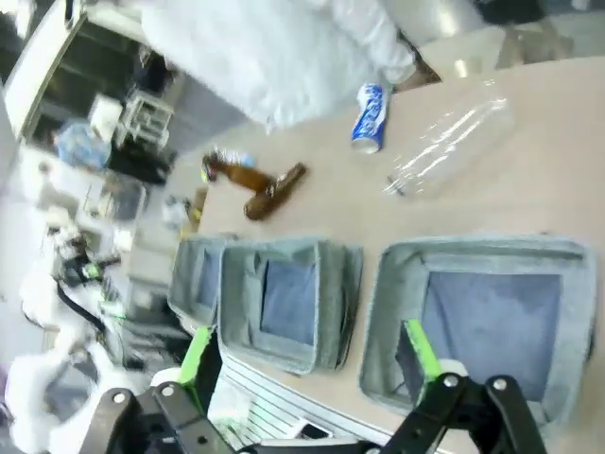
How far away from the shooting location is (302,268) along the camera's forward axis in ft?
2.246

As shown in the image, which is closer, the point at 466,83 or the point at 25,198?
the point at 466,83

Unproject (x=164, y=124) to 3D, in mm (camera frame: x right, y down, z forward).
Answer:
(-1979, -1570, 4452)

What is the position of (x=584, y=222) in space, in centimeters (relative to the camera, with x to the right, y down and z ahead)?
(35.9, -1.4, 32.8)

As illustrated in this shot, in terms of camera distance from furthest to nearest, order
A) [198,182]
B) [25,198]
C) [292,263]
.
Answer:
[25,198] → [198,182] → [292,263]

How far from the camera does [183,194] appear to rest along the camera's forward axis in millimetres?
3663

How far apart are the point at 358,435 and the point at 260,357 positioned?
0.286 meters

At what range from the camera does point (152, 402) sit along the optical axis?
0.090 metres

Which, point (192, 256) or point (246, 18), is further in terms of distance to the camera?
point (192, 256)

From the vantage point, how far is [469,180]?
473 millimetres

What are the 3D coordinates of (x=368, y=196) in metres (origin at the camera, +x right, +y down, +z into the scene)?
(0.120, -0.069, 0.616)

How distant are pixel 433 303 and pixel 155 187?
4.583m

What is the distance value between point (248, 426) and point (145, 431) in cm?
96.2

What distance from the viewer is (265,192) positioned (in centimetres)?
79.3

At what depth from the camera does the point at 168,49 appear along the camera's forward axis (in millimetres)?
771

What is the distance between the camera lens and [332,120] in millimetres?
742

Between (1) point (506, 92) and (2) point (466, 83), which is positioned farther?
(2) point (466, 83)

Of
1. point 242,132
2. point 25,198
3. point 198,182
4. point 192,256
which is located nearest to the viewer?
point 192,256

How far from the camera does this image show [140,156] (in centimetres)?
376.9

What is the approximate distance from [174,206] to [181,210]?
5.18 inches

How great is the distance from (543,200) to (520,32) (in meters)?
1.406

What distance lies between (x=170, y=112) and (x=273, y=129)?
4342 mm

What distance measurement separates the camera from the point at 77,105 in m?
3.985
